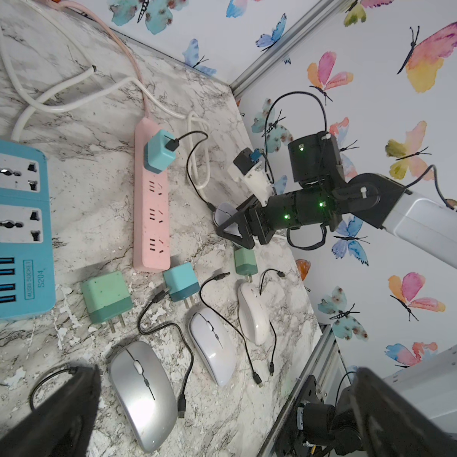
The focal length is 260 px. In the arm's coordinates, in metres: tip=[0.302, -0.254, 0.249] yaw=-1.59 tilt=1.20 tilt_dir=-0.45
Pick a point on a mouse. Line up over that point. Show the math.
Mouse: at (141, 384)
Going straight down, the gripper lands at: (30, 389)
Error right in the image ~ 0.100 m
Error up in the image ~ 0.006 m
Image right, in the arm's axes = (cos(yaw), sin(yaw)) = (cos(-1.59), sin(-1.59)) = (-0.019, -1.000)
Image up, in the arm's axes = (-sin(yaw), cos(yaw)) = (1.000, -0.019)
Move = error right * image right + error up * image up = 0.100 * (-0.019, -1.000) + 0.006 * (1.000, -0.019) = (0.004, -0.100) m
Goal = tip + move = (0.302, -0.254) + (0.004, -0.100) = (0.306, -0.354) m
Length of the move = sqrt(0.004**2 + (-0.100)**2) = 0.100 m
Already lined up (within 0.02 m)? 0.100 >= 0.02, so no
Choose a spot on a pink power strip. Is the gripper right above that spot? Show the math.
Pink power strip: at (152, 248)
Going straight down, the gripper lands at: (30, 389)
Error right in the image ~ 0.082 m
Error up in the image ~ 0.154 m
Image right, in the arm's axes = (cos(yaw), sin(yaw)) = (cos(-1.59), sin(-1.59)) = (-0.019, -1.000)
Image up, in the arm's axes = (-sin(yaw), cos(yaw)) = (1.000, -0.019)
Move = error right * image right + error up * image up = 0.082 * (-0.019, -1.000) + 0.154 * (1.000, -0.019) = (0.152, -0.085) m
Goal = tip + move = (0.302, -0.254) + (0.152, -0.085) = (0.454, -0.339) m
Length of the move = sqrt(0.152**2 + (-0.085)**2) = 0.174 m
Lined up (within 0.02 m)? 0.174 >= 0.02, so no
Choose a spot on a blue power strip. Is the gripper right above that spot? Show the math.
Blue power strip: at (17, 251)
Going straight down, the gripper lands at: (30, 389)
Error right in the image ~ -0.052 m
Error up in the image ~ 0.100 m
Image right, in the arm's axes = (cos(yaw), sin(yaw)) = (cos(-1.59), sin(-1.59)) = (-0.019, -1.000)
Image up, in the arm's axes = (-sin(yaw), cos(yaw)) = (1.000, -0.019)
Move = error right * image right + error up * image up = -0.052 * (-0.019, -1.000) + 0.100 * (1.000, -0.019) = (0.101, 0.050) m
Goal = tip + move = (0.302, -0.254) + (0.101, 0.050) = (0.403, -0.204) m
Length of the move = sqrt(0.101**2 + 0.050**2) = 0.113 m
Lined up (within 0.02 m)? 0.113 >= 0.02, so no
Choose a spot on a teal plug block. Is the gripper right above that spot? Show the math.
Teal plug block: at (159, 157)
Going straight down, the gripper lands at: (30, 389)
Error right in the image ~ 0.051 m
Error up in the image ~ 0.260 m
Image right, in the arm's axes = (cos(yaw), sin(yaw)) = (cos(-1.59), sin(-1.59)) = (-0.019, -1.000)
Image up, in the arm's axes = (-sin(yaw), cos(yaw)) = (1.000, -0.019)
Move = error right * image right + error up * image up = 0.051 * (-0.019, -1.000) + 0.260 * (1.000, -0.019) = (0.259, -0.056) m
Goal = tip + move = (0.302, -0.254) + (0.259, -0.056) = (0.561, -0.310) m
Length of the move = sqrt(0.259**2 + (-0.056)**2) = 0.265 m
Lined up (within 0.02 m)? 0.265 >= 0.02, so no
